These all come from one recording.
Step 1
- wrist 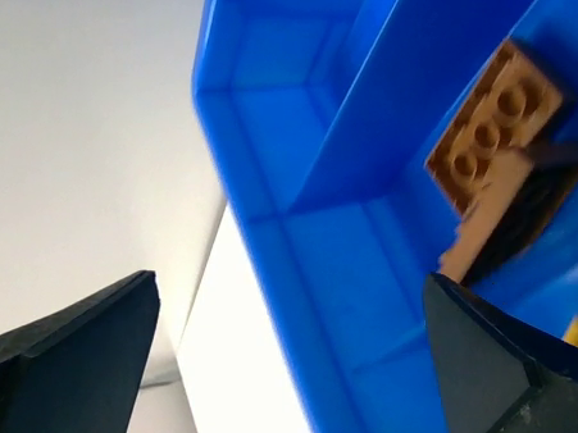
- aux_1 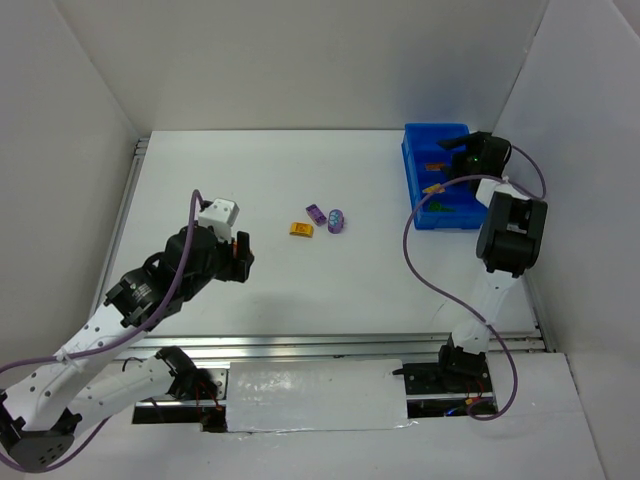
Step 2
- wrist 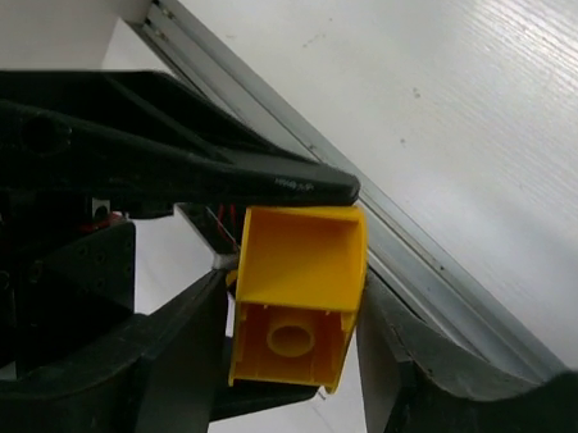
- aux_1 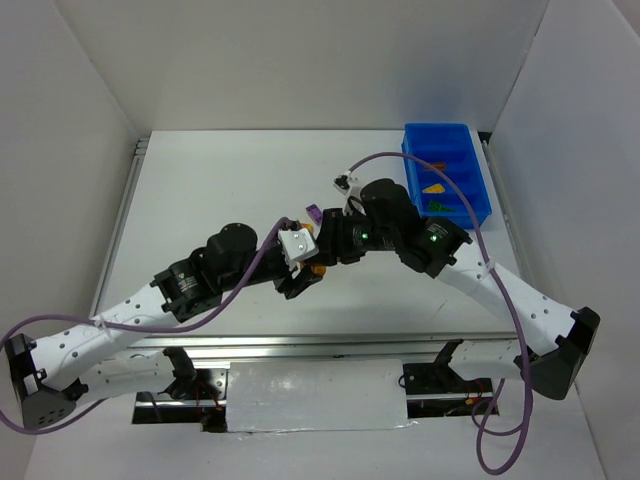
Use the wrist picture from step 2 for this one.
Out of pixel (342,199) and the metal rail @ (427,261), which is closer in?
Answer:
From the camera's viewpoint, the closer of pixel (342,199) and the metal rail @ (427,261) is pixel (342,199).
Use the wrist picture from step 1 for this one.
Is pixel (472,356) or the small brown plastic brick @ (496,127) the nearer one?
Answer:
Of pixel (472,356) and the small brown plastic brick @ (496,127), nearest the camera position is pixel (472,356).
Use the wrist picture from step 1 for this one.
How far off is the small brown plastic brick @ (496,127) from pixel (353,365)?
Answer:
The small brown plastic brick @ (496,127) lies at a distance from pixel (353,365) of about 0.112 m.
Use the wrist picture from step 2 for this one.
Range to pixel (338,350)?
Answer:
Along the camera's viewing axis, pixel (338,350) is 0.140 m out.
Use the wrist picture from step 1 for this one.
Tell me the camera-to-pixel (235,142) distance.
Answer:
Pixel (235,142) has a depth from the camera of 0.259 m.
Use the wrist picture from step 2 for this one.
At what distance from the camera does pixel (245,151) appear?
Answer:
The z-distance from the camera to pixel (245,151) is 0.142 m.
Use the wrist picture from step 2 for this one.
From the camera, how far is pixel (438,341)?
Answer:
Along the camera's viewing axis, pixel (438,341) is 0.092 m out.
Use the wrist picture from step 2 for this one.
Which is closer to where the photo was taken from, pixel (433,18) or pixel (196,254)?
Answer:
Of pixel (196,254) and pixel (433,18), the one nearer the lens is pixel (433,18).
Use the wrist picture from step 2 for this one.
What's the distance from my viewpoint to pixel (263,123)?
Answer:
Looking through the camera, pixel (263,123) is about 0.529 m away.
